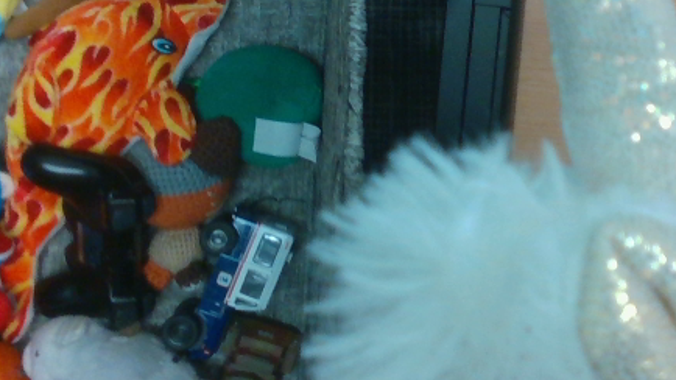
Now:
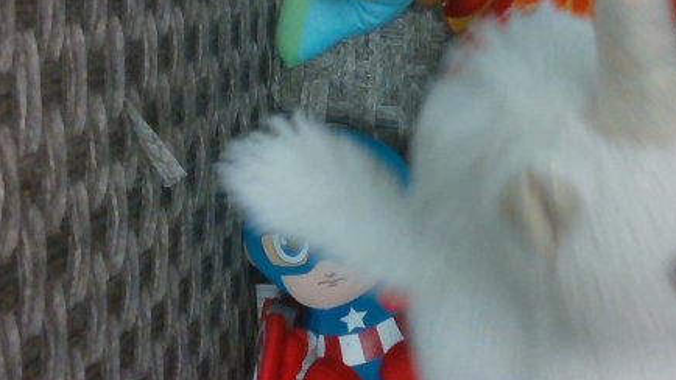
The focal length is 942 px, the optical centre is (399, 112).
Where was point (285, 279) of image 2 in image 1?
out of view
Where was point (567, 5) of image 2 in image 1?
[92, 28]
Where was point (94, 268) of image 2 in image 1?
out of view
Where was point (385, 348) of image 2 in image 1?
out of view
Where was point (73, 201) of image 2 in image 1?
out of view
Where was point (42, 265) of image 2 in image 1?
out of view
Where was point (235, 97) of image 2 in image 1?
out of view
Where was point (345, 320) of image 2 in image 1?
out of view
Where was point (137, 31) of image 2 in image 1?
out of view
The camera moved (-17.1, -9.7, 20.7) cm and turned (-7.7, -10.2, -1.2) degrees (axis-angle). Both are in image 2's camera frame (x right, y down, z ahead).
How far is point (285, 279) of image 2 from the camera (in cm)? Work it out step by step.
In image 1: out of view, so can't triangulate
Estimated depth ≈ 50.6 cm
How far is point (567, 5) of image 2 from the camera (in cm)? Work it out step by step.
In image 1: (92, 28)
Lens distortion: small
With the camera's turn undone = (92, 28) rotated by (7.7, 10.2, 1.2) degrees = (268, -101)
Parallax in x = 268 - 567 = -299 px
Pixels from centre = 268 - 399 = -131 px
Depth = (focal length · move right - pixels from centre · move ahead) / parallax = (942 · (-17.1) - (-131) · 20.7) / (-299) = (-16108.2 - (-2711.7)) / (-299) = -13396.5 / (-299) = 44.8 cm
